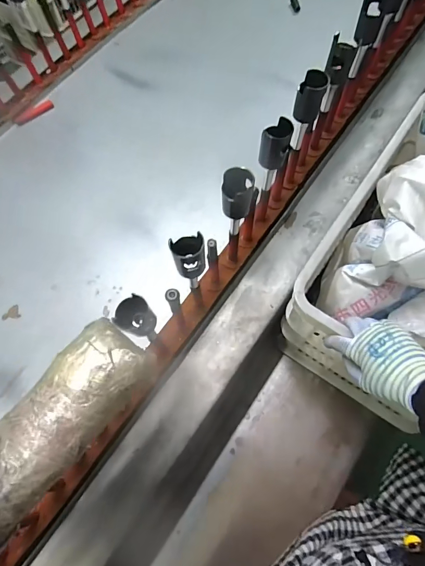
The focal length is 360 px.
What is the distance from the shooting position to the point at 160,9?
106.4 cm

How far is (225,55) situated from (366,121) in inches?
16.36

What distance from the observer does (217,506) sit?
0.730 meters

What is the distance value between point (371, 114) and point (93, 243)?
726 millimetres

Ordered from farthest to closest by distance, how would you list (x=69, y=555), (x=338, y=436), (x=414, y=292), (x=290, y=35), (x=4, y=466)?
(x=290, y=35) > (x=338, y=436) > (x=414, y=292) > (x=69, y=555) > (x=4, y=466)

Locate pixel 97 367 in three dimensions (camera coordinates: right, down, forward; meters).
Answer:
(-0.103, 0.076, 0.328)

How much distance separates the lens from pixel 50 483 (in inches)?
12.05

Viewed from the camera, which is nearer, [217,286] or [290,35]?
[217,286]

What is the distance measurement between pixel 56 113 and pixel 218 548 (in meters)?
1.041

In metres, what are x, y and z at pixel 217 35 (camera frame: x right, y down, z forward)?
(0.015, -0.693, 1.018)

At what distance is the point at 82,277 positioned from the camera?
73.2cm

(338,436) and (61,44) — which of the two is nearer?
(338,436)

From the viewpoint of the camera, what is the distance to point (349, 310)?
657 mm

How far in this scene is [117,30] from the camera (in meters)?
1.019

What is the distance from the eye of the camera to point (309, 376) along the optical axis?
82.8 centimetres

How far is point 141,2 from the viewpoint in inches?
41.64

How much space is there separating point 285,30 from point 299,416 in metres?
1.010

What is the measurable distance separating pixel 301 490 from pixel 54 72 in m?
1.153

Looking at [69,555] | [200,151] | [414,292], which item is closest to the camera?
[69,555]

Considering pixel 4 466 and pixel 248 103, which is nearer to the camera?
pixel 4 466

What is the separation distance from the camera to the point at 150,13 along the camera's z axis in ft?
3.458

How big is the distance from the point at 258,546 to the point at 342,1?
140.4cm

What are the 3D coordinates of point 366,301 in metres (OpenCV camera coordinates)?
(0.274, 0.034, 0.648)
